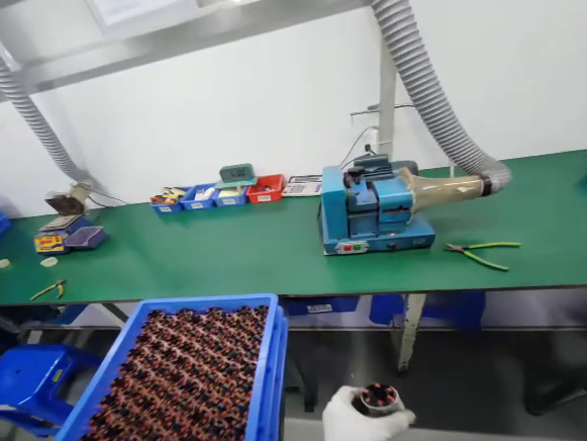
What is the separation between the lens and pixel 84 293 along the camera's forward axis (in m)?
1.257

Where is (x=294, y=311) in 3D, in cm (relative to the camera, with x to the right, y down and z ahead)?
(0.7, 50.3, 128.3)

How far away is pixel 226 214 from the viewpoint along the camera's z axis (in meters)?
1.323

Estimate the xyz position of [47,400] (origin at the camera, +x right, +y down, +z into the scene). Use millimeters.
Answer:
(-897, 858, 924)

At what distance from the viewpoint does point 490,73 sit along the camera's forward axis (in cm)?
207.7

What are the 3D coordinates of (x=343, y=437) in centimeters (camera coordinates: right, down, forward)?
(6.2, 33.5, 32.5)

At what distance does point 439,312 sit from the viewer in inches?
49.21

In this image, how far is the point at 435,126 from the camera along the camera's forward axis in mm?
914

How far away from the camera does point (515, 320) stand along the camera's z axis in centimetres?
125.9

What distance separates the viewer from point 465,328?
127.3 centimetres

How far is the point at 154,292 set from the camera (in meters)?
1.338

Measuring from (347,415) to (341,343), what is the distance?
124.1cm

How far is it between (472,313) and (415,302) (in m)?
0.539

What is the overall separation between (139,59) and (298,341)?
5.175ft

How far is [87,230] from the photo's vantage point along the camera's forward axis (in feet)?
4.016

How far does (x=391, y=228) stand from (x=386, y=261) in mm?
138

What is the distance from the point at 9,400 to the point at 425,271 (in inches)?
61.92

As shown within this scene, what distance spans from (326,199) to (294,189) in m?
0.548
